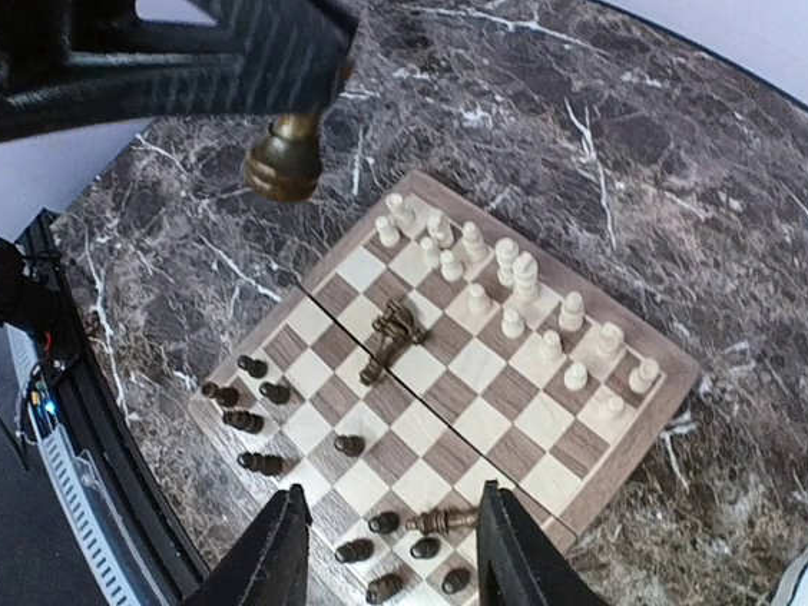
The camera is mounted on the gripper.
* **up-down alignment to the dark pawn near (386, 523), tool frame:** down: 18.6 centimetres
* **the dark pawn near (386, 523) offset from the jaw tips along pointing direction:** 12.3 centimetres
